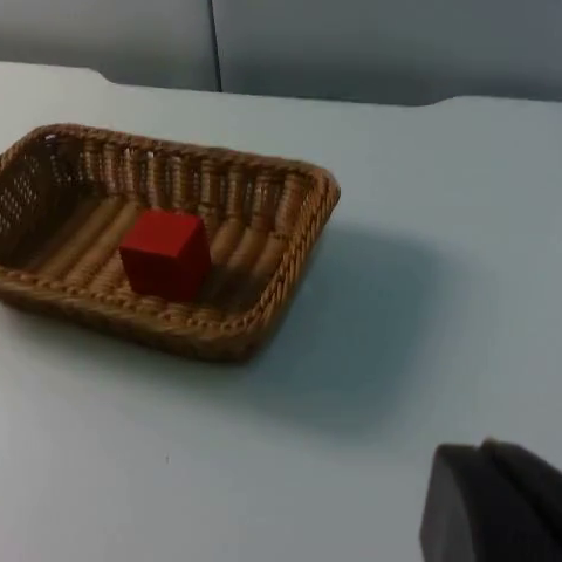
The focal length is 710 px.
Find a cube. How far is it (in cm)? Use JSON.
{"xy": [164, 249], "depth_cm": 52.6}
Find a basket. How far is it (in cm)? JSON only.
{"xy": [104, 307], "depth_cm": 48.9}
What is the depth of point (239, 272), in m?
0.58
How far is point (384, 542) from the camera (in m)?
0.42
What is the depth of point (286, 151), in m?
0.71
